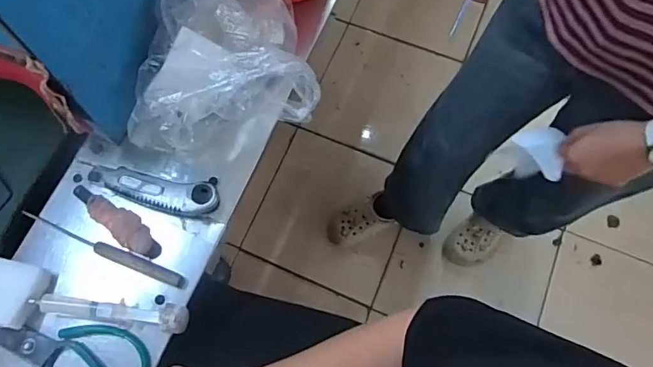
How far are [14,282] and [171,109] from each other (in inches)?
9.33

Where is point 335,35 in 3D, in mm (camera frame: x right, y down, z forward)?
(24, -469, 1543)

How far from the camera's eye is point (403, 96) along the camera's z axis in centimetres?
160.2

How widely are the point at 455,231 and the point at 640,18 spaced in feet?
2.964

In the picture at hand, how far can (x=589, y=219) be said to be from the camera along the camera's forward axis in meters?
1.441

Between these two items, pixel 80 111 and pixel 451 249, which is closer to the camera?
pixel 80 111

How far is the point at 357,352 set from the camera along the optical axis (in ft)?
1.474

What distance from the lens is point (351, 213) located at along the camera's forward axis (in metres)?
1.339

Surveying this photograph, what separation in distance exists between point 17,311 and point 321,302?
936mm

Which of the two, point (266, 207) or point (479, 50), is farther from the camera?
point (266, 207)

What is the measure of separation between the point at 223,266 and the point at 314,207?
0.309 meters

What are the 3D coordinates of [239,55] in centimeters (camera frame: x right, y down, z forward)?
(-8.8, -12.8, 48.2)

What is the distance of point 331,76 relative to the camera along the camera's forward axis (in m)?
1.538

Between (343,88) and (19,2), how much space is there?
1248 millimetres

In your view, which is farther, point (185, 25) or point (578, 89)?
point (578, 89)

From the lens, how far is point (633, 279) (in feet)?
4.627

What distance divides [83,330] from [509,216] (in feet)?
3.416

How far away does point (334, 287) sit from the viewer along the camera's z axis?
53.55 inches

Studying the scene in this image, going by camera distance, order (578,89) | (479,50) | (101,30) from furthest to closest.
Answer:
(479,50) > (578,89) > (101,30)

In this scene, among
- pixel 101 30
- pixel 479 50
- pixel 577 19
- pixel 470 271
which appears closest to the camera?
pixel 101 30

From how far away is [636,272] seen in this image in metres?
1.408

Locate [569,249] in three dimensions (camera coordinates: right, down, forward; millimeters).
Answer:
(655, 179, 1411)

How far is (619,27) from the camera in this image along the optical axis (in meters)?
0.521
